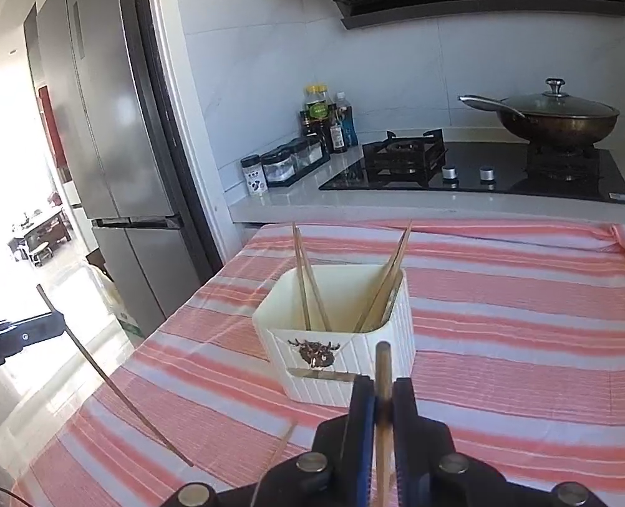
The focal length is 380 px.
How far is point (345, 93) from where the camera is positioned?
1305 millimetres

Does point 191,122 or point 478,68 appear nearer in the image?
point 191,122

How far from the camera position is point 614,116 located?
61.1cm

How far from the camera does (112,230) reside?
1465 mm

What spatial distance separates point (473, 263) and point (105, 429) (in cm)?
66.5

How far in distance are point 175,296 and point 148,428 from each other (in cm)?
97.1

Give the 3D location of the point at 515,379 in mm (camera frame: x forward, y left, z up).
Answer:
(384, -234, -147)

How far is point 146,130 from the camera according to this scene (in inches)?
39.46

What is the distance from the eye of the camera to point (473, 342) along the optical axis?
45.9 cm

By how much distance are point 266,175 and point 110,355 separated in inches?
98.40

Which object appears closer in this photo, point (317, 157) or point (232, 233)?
point (232, 233)

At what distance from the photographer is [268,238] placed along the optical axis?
92.1cm

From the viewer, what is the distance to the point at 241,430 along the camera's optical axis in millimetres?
436

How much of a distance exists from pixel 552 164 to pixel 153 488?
977mm

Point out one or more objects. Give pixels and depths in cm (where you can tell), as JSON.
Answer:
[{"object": "holder", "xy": [341, 359], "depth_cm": 38.4}, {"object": "paler chopstick", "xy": [382, 372]}]

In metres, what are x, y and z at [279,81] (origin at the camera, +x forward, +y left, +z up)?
(1.173, 0.125, 0.566)

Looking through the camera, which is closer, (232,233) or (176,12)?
(176,12)

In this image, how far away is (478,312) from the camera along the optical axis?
0.506 metres
